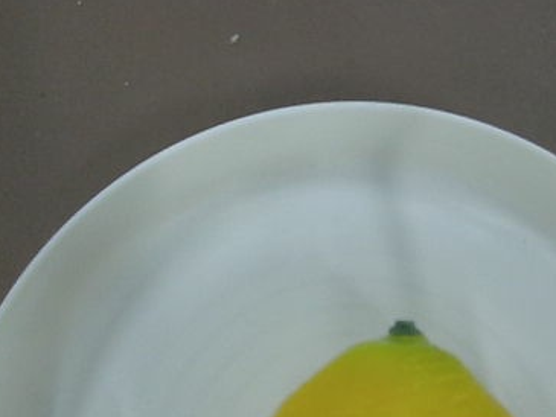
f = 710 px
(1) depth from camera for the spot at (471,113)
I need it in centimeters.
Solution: ~18.7cm
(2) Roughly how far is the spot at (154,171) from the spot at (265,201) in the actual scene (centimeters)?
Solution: ~2.8cm
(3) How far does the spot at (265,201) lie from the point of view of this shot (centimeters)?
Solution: ~17.8cm
